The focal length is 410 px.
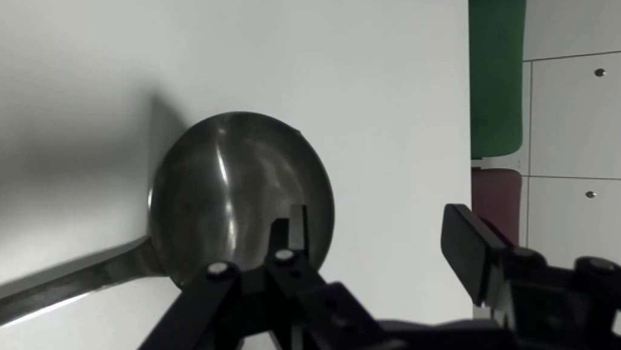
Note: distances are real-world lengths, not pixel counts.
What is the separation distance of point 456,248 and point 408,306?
1.272ft

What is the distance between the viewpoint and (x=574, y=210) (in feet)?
4.722

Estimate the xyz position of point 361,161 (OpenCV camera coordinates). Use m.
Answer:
(0.048, -0.012, 0.389)

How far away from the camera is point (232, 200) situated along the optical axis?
0.703 ft

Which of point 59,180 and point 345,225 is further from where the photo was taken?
point 345,225

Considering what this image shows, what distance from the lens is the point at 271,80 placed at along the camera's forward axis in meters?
0.270

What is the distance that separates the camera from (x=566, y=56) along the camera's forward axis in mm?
1311

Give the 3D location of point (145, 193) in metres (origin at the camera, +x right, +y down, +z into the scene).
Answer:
(-0.078, 0.009, 0.193)

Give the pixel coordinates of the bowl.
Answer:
(244, 168)

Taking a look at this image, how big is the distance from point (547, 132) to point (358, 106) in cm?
127.0

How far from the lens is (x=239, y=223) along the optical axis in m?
0.216

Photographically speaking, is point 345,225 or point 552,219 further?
point 552,219

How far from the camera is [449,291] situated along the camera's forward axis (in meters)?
0.681

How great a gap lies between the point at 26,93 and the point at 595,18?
1509mm

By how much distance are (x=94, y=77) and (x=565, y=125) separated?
1.517 metres

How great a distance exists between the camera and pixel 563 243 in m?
1.494

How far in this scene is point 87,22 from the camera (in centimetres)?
16.7

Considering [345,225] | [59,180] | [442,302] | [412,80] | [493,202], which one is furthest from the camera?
[493,202]
